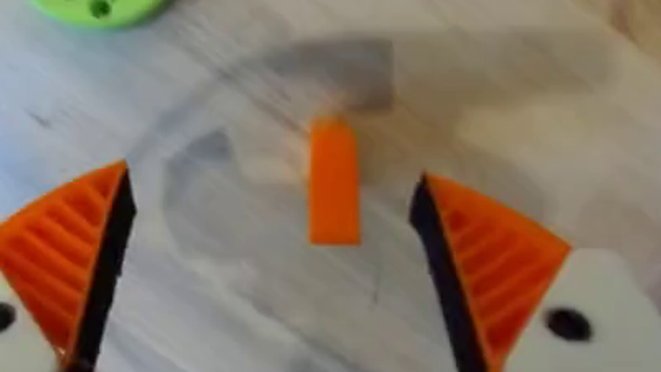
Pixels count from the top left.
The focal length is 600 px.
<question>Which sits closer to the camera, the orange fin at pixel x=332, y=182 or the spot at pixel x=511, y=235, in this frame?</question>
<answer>the spot at pixel x=511, y=235</answer>
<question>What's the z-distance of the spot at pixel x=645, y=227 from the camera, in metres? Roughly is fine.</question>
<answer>0.33 m</answer>
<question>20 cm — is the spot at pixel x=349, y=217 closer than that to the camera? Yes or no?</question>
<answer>no</answer>
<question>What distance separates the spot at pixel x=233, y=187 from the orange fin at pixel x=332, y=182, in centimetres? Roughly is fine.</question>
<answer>9 cm</answer>
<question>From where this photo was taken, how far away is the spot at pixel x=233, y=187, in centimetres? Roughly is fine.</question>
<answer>32 cm</answer>
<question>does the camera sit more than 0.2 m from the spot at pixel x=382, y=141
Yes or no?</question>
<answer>yes</answer>
